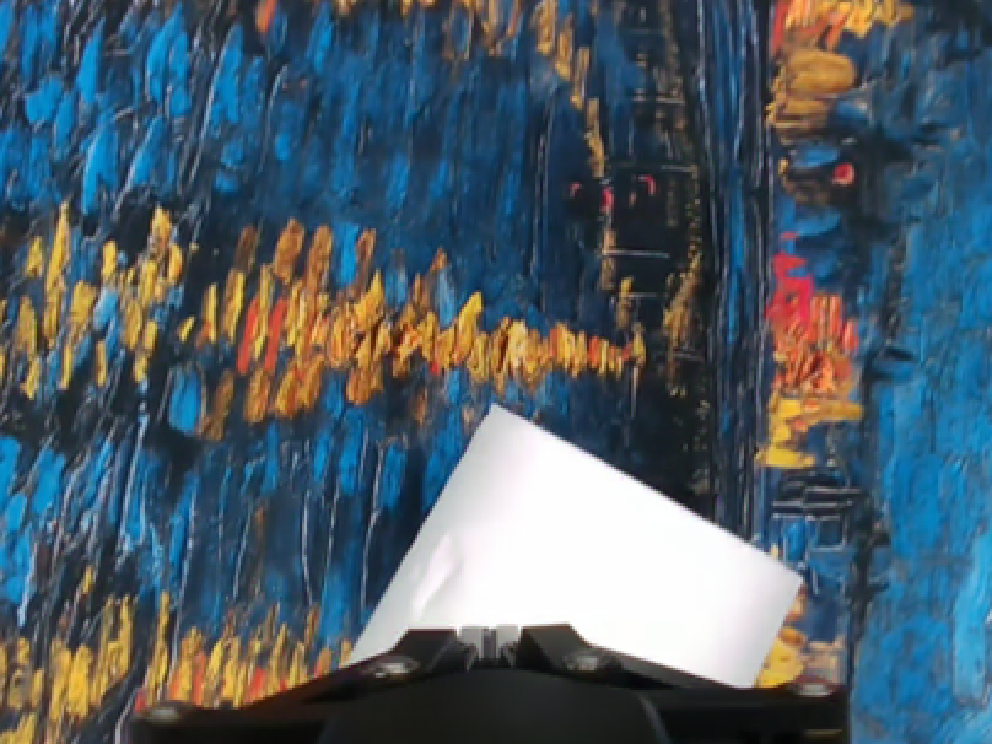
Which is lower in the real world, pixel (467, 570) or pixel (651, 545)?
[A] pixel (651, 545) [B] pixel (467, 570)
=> B
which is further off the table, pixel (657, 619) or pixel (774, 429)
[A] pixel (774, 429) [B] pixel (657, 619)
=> B
